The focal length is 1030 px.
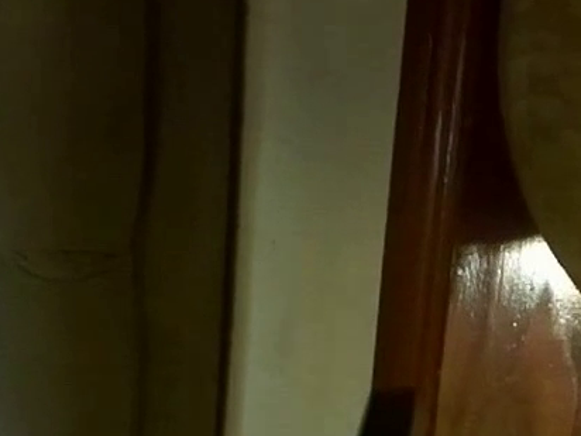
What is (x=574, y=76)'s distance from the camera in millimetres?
311

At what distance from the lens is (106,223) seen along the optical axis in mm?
764

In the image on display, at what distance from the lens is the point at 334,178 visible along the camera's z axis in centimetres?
75.8

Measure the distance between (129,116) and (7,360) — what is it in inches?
7.68

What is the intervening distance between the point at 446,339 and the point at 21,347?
40.1 cm

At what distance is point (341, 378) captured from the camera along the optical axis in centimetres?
77.4

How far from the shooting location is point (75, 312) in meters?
0.767

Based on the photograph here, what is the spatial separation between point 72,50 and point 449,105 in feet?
1.177

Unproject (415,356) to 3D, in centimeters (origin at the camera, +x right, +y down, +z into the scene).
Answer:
(5.7, 6.4, 47.3)

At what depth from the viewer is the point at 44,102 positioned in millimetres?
741

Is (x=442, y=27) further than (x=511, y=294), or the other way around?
(x=511, y=294)

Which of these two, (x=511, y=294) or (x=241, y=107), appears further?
(x=241, y=107)

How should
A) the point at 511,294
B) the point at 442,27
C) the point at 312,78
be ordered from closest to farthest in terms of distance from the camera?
the point at 442,27 < the point at 511,294 < the point at 312,78

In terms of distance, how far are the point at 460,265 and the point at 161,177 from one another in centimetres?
36.3

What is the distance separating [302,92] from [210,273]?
0.525 ft

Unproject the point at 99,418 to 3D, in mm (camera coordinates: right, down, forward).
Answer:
(-136, 148, 797)

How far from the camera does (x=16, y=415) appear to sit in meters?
0.794

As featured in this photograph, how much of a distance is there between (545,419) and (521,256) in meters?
0.095

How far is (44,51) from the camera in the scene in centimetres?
73.5

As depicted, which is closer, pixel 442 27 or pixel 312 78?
pixel 442 27

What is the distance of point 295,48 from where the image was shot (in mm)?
771

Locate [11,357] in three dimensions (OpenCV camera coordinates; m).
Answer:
(-0.191, 0.100, 0.784)

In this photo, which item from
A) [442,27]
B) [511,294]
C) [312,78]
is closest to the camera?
[442,27]
